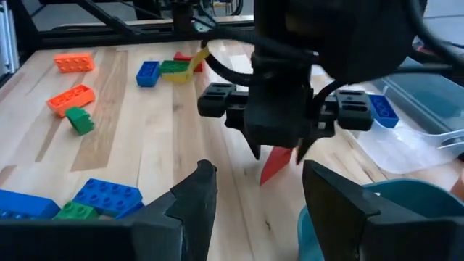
Which way should I jog the tool to line it up with the teal bin at (413, 193), left or right? Right.
Camera frame question: should the TCP go up or down to point at the blue brick at (112, 196)? Down.
Please estimate how far the red block at (280, 153) lies ahead of the gripper tips along its pointing axis. Report lengths in cm. 17.6 cm.
need to line the fingers up with the red block at (280, 153), which way, left or right? Right.
how far is the blue brick at (112, 196) in front of gripper along the direction its pointing
Report lengths in cm. 12.3 cm.
